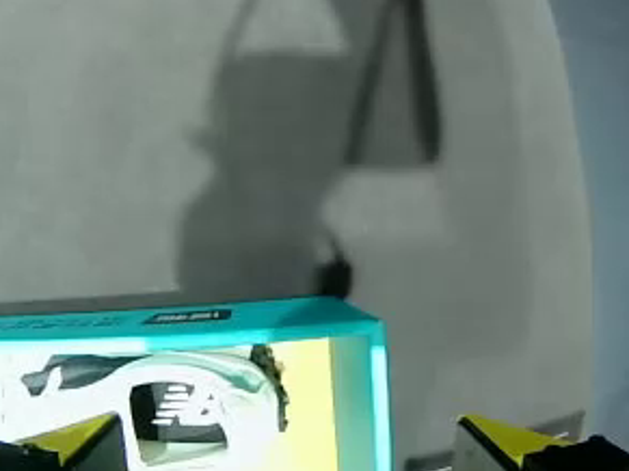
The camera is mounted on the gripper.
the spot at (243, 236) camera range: 0.366 metres
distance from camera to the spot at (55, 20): 0.346 metres
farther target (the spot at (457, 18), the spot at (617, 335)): the spot at (617, 335)
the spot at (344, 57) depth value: 0.382 metres
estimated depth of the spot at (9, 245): 0.337 metres
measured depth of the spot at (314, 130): 0.376 metres
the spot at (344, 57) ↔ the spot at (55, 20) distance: 0.275 metres
